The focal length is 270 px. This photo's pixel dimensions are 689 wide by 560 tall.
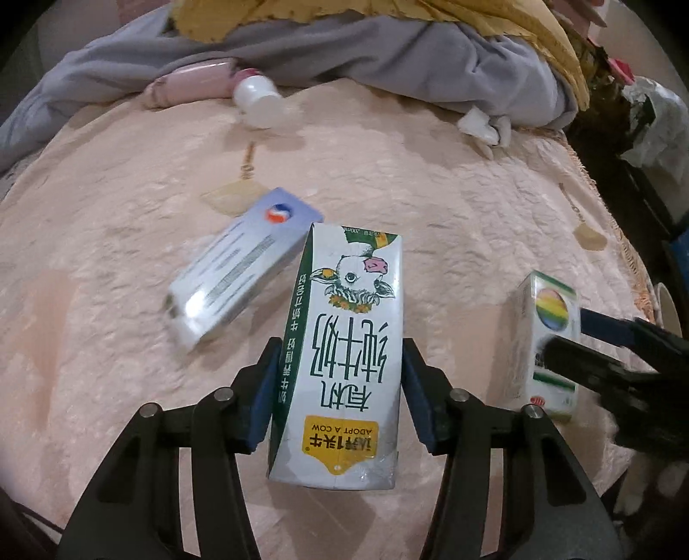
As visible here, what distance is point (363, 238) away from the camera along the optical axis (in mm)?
128

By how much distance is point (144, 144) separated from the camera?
0.715 feet

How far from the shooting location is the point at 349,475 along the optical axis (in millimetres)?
77

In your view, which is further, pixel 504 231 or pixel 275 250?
pixel 504 231

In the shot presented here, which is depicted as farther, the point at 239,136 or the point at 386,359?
the point at 239,136

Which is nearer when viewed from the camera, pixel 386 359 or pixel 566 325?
pixel 386 359

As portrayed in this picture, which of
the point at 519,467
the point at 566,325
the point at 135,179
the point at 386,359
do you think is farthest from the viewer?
the point at 135,179

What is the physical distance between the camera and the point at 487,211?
0.220 meters

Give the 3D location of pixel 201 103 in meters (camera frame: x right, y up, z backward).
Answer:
(-0.185, 0.236, -0.257)

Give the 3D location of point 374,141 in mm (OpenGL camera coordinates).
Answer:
(36, 150, -254)

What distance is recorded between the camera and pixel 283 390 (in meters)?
0.093

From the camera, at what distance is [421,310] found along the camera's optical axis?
169mm

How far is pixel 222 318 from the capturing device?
5.53 inches

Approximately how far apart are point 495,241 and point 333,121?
0.213 m

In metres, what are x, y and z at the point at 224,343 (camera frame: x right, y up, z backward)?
(-0.070, -0.037, -0.146)

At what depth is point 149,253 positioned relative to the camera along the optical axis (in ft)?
0.541

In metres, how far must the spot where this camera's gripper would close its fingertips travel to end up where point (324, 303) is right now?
0.034

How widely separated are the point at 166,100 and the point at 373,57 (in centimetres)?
29.1

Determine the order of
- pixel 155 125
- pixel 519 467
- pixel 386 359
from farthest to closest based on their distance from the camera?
pixel 155 125, pixel 386 359, pixel 519 467

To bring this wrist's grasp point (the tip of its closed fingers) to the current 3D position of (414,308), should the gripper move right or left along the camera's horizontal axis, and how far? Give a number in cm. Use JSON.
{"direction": "right", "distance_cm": 4.9}

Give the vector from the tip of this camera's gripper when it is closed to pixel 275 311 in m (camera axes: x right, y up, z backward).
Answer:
(-0.040, 0.016, -0.031)

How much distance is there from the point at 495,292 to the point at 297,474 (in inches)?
7.11

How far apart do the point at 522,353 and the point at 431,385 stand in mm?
100

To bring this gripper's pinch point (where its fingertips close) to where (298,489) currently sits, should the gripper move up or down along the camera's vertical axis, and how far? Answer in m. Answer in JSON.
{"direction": "down", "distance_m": 0.075}

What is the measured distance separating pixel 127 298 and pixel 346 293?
0.523 ft

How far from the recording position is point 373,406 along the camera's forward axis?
0.091 metres

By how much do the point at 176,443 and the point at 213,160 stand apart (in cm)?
24.0
